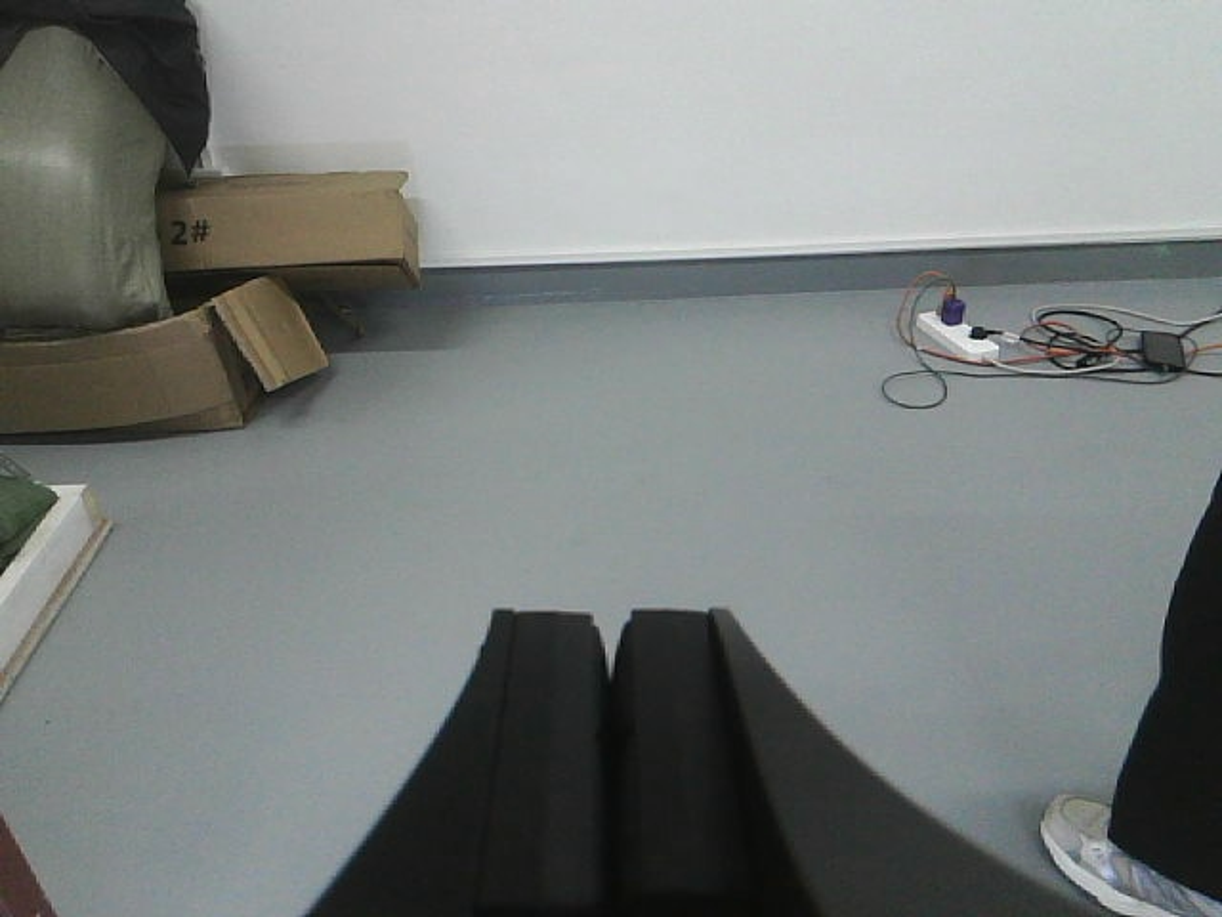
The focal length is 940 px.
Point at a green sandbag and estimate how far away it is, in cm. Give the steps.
Pixel: (83, 148)
Opposite edges: (84, 39), (84, 327)
Apparent span = 327 − 39 = 288 px
True span ≈ 56.4 cm
Depth = focal length × true span / apparent span = 940 × 56.4 / 288 = 184.1 cm
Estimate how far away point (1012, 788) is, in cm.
116.9
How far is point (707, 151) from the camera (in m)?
2.225
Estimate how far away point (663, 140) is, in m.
2.203
